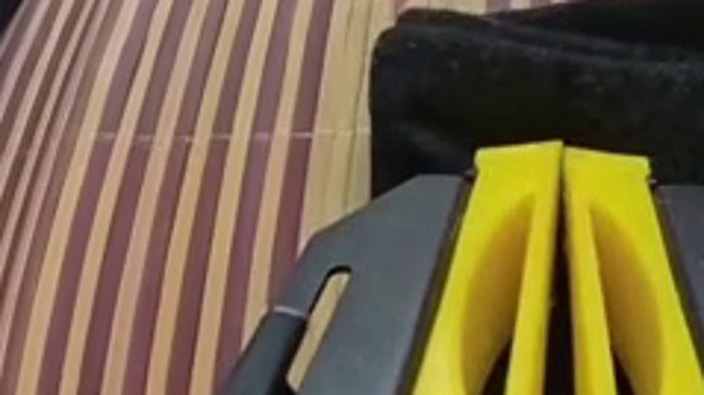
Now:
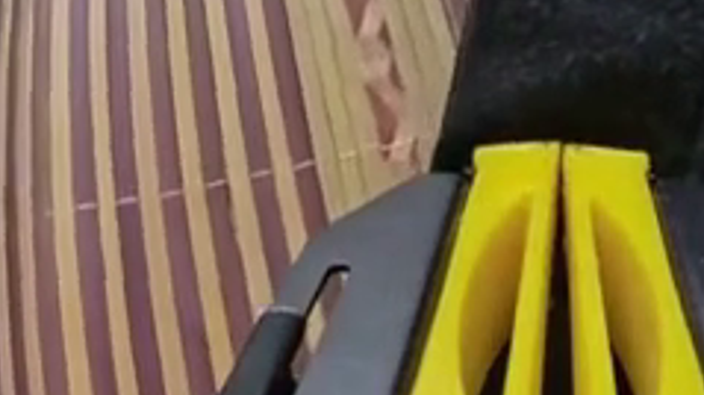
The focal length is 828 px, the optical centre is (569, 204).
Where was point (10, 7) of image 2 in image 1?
[46, 126]
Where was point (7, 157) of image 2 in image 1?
out of view
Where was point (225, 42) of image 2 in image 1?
[225, 252]
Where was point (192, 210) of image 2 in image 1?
out of view
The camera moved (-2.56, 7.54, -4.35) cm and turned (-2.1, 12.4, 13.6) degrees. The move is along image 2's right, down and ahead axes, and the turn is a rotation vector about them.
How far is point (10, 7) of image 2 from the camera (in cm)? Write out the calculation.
Same point in image 1: (46, 126)
Lens distortion: too large to triangulate
Depth ≈ 22.6 cm
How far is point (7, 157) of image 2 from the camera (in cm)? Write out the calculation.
Same point in image 1: out of view, so can't triangulate
Depth ≈ 20.3 cm
